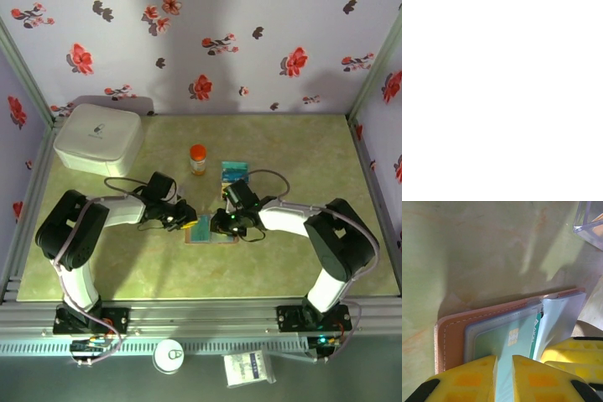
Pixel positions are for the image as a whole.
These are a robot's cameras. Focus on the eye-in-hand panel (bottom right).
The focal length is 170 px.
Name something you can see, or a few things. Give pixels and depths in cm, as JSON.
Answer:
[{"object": "teal card", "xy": [513, 336], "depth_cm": 9.9}]

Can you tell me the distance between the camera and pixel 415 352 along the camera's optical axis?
0.068 m

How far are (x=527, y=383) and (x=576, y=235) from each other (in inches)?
4.78

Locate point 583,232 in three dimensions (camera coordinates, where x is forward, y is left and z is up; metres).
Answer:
(0.132, -0.065, 0.056)

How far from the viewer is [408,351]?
0.213 ft

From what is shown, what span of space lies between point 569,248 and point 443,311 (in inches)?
4.35

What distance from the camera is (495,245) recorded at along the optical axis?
78 mm

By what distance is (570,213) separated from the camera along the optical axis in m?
0.115

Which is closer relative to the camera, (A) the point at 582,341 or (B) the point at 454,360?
(B) the point at 454,360

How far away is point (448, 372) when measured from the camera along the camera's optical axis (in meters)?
0.071

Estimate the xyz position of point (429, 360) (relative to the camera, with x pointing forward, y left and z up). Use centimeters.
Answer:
(7.4, 3.3, -2.7)

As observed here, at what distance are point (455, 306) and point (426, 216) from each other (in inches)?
1.44

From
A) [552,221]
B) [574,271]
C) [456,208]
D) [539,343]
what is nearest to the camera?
[456,208]

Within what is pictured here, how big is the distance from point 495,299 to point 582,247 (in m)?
0.108

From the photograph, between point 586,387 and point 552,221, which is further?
point 552,221

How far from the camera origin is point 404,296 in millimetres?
57

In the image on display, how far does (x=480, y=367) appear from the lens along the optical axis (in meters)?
0.074

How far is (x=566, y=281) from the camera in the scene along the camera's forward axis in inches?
5.83
